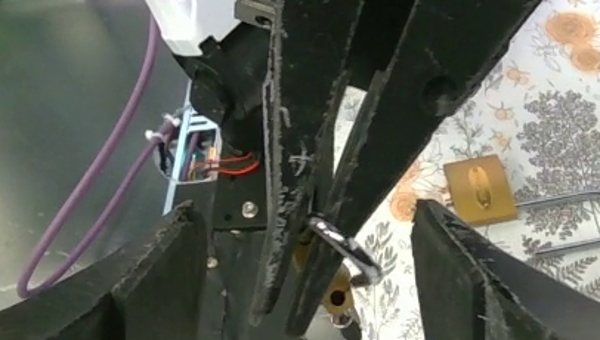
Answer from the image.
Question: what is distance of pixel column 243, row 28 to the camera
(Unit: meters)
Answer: I'd say 0.465 m.

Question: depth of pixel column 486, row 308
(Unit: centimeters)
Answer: It's 8.6 cm away.

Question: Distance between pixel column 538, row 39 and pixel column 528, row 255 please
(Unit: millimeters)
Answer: Roughly 226 mm in a straight line.

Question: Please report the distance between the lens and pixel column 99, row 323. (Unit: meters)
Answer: Maybe 0.081 m.

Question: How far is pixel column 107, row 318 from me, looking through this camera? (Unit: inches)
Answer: Its depth is about 3.2 in.

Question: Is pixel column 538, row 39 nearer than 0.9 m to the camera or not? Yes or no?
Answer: yes

